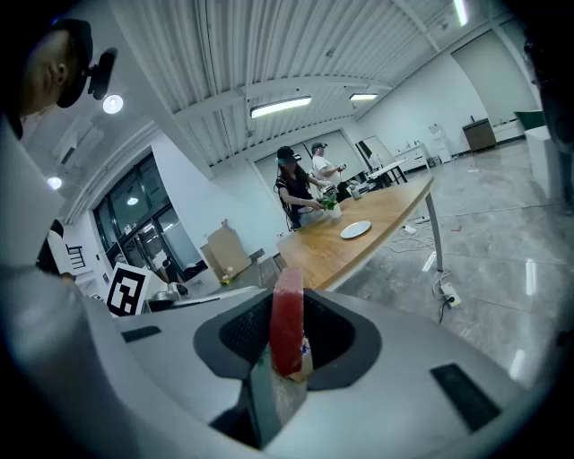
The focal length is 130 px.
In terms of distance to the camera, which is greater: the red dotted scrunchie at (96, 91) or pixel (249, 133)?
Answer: no red dotted scrunchie in this image
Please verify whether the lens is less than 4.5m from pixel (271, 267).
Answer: yep
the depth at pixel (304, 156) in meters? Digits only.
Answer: 3.8
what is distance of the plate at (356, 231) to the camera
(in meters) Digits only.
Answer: 0.6
